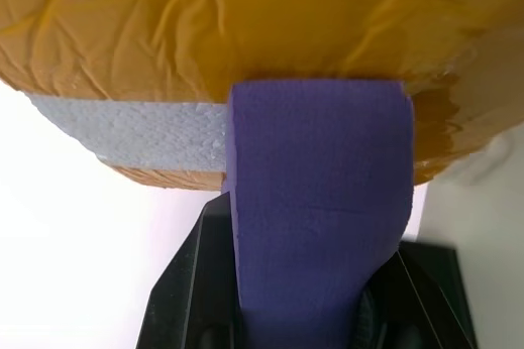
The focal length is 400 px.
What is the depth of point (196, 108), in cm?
6.8
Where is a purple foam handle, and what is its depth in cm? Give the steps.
Position in the image: (319, 219)
Edge pixels: (232, 230), (404, 230)
Size in the image = 404 - 232 = 172 px
Physical size ~ 2.7 cm
Distance = focal length * physical size / size in the image = 400 * 2.7 / 172 = 6.3 cm
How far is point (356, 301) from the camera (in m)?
0.065
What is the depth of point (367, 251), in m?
0.061
